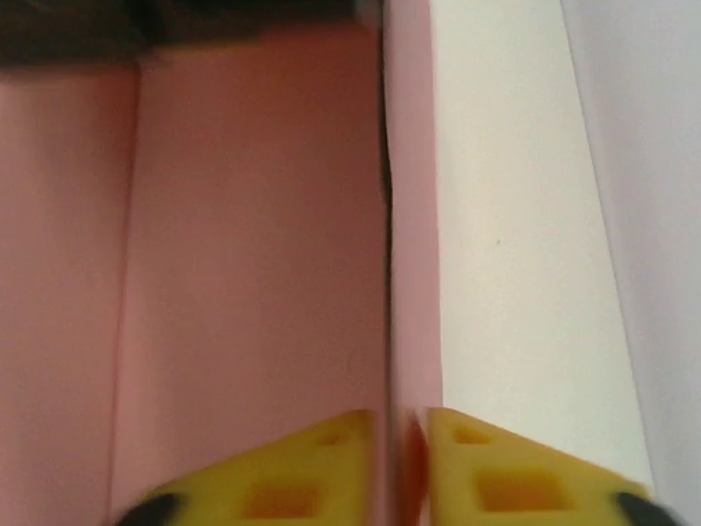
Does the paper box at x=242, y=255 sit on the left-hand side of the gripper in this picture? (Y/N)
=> Y.
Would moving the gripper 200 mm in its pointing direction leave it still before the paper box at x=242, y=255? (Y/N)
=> N.
